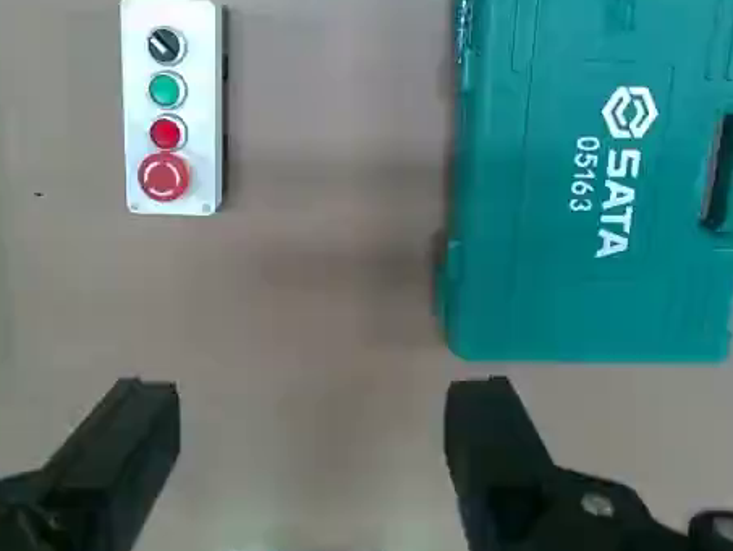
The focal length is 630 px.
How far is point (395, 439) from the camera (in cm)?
63.9
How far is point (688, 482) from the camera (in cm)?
66.2
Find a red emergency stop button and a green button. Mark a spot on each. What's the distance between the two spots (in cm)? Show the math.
Red emergency stop button: pixel (162, 170), depth ≈ 48.5 cm
Green button: pixel (165, 89), depth ≈ 47.9 cm
Offset across the image ≈ 6.2 cm
Depth offset = 48.5 − 47.9 = 0.6 cm
Straight-line distance = √(offset across the image² + depth offset²) = √(6.2² + 0.6²) = 6.2 cm
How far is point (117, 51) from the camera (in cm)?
54.1
